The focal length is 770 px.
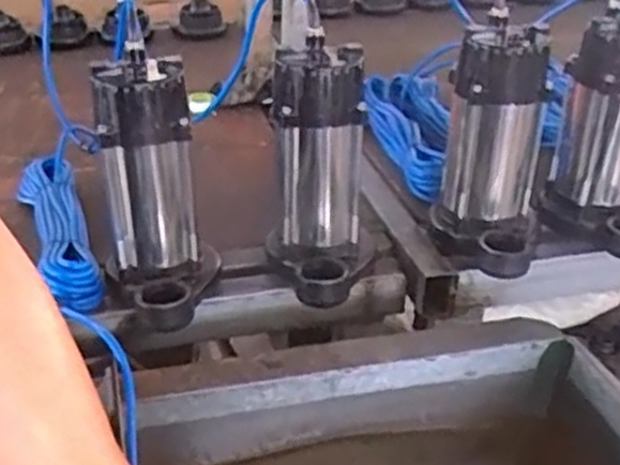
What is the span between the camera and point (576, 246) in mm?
878

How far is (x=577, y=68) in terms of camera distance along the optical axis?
0.871 m

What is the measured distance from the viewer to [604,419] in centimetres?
70.3

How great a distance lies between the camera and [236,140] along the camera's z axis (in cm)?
120.0

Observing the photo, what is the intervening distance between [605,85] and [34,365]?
679mm

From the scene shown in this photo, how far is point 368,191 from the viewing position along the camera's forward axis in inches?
40.61

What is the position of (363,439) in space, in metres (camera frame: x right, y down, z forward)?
(0.054, 0.211, 0.778)

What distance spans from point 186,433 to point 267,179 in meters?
0.532

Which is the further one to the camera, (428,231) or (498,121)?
(428,231)

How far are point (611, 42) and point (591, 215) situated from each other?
0.186 metres

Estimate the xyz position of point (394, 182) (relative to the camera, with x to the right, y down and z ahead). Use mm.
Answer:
(111, -65, 1037)

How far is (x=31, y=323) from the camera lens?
1.177 feet

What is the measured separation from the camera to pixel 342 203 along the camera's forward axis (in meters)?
0.823

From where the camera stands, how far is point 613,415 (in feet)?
2.265

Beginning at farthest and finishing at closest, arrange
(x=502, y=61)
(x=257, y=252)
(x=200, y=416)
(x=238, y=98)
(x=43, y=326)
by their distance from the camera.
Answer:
(x=238, y=98), (x=257, y=252), (x=502, y=61), (x=200, y=416), (x=43, y=326)

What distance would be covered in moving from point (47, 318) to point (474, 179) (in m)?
0.608

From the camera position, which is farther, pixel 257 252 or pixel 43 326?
pixel 257 252

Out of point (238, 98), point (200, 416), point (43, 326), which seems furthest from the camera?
point (238, 98)

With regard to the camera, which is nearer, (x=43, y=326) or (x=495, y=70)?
(x=43, y=326)

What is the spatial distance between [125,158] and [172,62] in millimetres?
100

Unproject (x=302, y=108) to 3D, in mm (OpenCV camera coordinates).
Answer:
(-8, -118, 756)

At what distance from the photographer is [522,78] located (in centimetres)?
78.9

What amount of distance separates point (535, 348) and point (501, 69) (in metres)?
0.279
